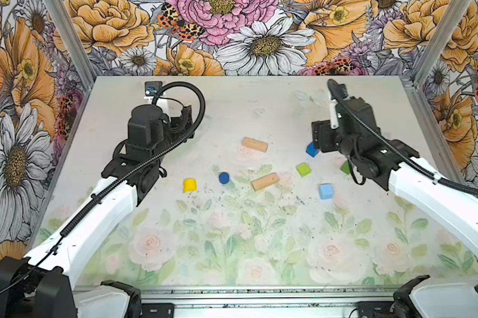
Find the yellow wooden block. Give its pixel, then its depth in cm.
(190, 184), 96.0 cm
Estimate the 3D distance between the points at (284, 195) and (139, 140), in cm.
48.4
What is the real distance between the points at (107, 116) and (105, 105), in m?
0.051
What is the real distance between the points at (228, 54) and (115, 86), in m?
0.414
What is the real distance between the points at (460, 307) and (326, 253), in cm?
34.1
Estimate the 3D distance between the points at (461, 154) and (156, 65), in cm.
103.3
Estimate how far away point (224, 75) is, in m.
1.253
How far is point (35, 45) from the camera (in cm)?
93.8
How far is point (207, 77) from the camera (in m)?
1.236
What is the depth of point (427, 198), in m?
0.527
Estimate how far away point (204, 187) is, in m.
0.966
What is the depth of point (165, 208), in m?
0.918
